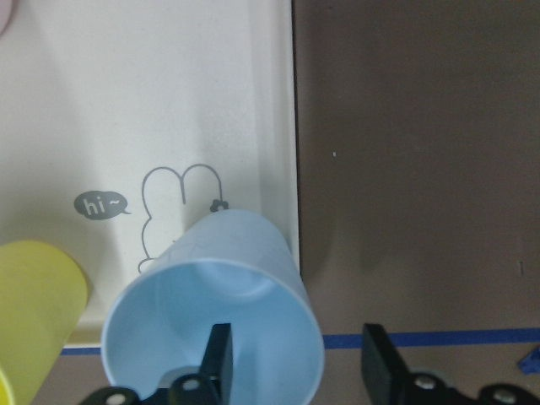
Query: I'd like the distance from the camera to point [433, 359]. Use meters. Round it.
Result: Around 0.24 meters.
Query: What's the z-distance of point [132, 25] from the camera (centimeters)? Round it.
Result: Around 18 centimeters.
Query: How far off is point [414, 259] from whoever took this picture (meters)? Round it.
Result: Around 0.22 meters.
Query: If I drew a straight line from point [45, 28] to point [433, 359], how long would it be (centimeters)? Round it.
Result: Around 27 centimeters.
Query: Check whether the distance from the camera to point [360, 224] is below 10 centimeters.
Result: No.
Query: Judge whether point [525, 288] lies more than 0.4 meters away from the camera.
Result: No.
